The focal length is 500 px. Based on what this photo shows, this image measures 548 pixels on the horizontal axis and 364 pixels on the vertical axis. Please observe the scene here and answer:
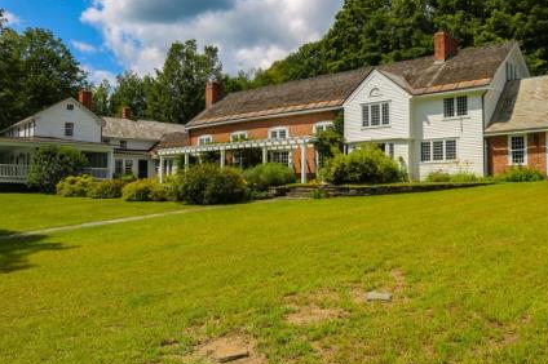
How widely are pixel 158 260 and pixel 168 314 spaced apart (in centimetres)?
336

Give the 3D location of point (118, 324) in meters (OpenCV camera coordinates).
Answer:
(-1.84, 1.69, 6.14)

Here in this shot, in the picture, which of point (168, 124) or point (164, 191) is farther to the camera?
point (168, 124)

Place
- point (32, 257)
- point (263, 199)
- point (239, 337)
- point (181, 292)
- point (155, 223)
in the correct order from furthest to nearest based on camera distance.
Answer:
point (263, 199) → point (155, 223) → point (32, 257) → point (181, 292) → point (239, 337)

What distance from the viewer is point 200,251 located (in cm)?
1003

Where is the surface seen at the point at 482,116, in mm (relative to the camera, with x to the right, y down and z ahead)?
(11011, -3440, 25937)

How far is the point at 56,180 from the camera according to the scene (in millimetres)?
34489

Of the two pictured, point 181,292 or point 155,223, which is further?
point 155,223

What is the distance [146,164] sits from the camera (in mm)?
51260

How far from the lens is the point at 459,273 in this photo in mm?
6808

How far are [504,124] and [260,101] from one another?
1852 cm

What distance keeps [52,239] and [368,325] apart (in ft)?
35.4

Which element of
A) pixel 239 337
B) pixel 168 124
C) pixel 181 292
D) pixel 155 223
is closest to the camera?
pixel 239 337

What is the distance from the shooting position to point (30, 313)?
22.5 feet

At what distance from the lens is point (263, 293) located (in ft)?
21.9

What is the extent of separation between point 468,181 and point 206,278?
19.4m

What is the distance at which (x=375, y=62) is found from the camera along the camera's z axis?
151ft

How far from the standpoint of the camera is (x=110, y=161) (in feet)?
136

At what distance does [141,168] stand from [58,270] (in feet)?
140

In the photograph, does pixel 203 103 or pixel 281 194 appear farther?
pixel 203 103

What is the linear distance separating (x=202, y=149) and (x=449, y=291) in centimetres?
2989

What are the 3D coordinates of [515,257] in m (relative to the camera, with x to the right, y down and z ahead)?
(3.59, 1.13, 7.33)

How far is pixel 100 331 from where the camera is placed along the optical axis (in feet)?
19.5
